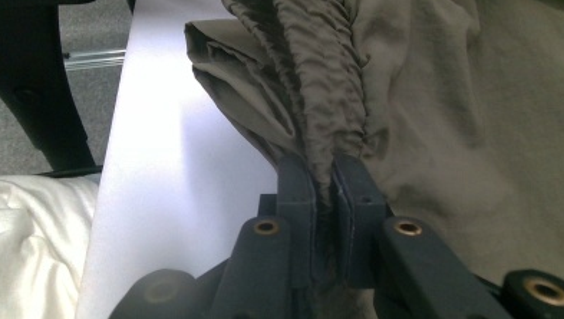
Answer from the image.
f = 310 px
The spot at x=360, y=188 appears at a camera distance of 8.1 centimetres.
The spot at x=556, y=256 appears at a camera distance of 14.6 centimetres.
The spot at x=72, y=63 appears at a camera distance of 119.1 centimetres.
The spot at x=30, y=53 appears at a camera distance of 30.7 centimetres.
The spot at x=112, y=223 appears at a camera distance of 16.2 centimetres.
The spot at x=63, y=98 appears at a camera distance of 36.2 centimetres.
